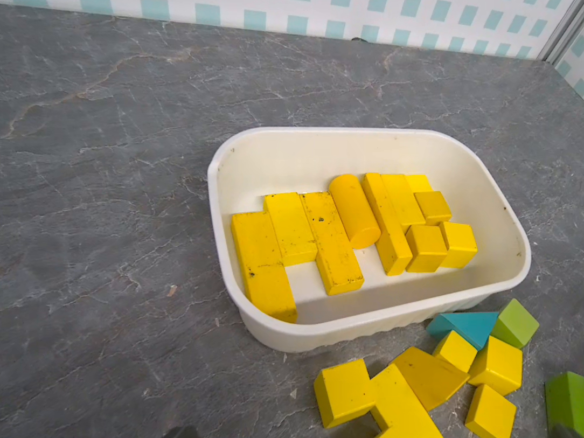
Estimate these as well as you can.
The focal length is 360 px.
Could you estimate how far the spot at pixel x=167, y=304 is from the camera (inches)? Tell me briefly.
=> 10.8 in from the camera.
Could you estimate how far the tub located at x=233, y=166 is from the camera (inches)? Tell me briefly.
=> 11.4 in from the camera.
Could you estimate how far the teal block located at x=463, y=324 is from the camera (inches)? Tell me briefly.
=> 10.2 in from the camera.
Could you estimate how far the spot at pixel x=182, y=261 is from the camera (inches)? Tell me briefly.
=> 11.6 in from the camera.
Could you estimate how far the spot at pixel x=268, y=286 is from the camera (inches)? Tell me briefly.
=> 10.6 in from the camera.
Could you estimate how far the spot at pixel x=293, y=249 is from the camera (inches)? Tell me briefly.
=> 11.5 in from the camera.
